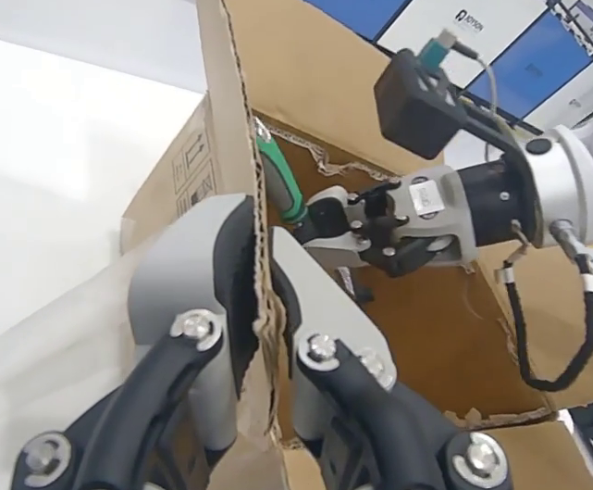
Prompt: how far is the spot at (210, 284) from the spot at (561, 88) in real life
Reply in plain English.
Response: The spot at (210, 284) lies at a distance from the spot at (561, 88) of about 530.4 cm.

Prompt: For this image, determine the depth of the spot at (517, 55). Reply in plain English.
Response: The image puts the spot at (517, 55) at a depth of 378.1 cm.

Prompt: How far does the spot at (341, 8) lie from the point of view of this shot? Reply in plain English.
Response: The spot at (341, 8) lies at roughly 281.2 cm from the camera.

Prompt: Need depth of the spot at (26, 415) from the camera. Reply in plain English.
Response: The scene depth at the spot at (26, 415) is 27.7 cm.

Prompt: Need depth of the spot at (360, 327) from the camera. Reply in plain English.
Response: Measured from the camera, the spot at (360, 327) is 9.8 cm away.

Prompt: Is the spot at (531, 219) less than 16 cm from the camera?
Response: No.

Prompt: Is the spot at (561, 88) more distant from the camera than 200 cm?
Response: Yes.

